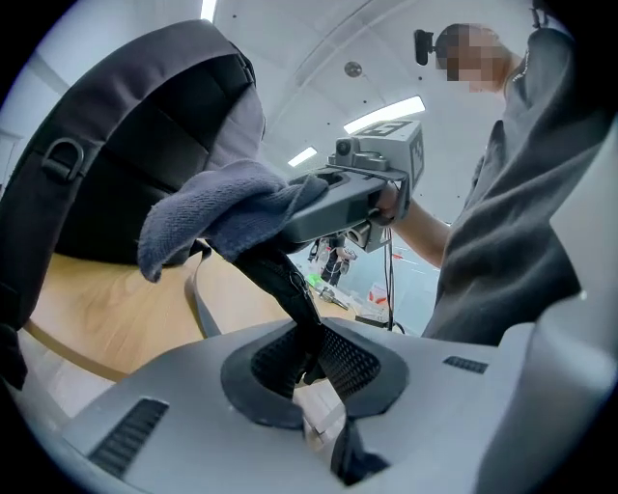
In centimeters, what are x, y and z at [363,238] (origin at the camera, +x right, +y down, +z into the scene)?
(6.8, -0.9, 17.9)

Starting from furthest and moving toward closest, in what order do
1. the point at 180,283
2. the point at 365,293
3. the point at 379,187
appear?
the point at 365,293
the point at 180,283
the point at 379,187

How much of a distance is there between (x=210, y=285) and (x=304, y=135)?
4388 mm

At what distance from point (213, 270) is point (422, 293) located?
5409mm

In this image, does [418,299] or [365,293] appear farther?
[365,293]

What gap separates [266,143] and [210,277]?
17.667 feet

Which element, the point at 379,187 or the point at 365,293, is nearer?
the point at 379,187

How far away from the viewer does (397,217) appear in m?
0.142

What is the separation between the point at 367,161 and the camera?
0.421ft

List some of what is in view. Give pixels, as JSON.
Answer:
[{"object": "backpack", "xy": [126, 145]}, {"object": "cloth", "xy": [217, 217]}]

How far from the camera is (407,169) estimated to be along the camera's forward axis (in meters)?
0.117

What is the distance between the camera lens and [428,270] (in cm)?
395.4

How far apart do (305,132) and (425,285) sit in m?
5.727

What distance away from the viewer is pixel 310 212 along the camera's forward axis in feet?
0.312

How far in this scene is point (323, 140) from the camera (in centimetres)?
335.3

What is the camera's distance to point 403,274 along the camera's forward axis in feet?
14.719

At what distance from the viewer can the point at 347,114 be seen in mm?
2313

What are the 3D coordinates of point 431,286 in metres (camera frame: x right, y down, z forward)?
(3.833, 1.262, 3.755)
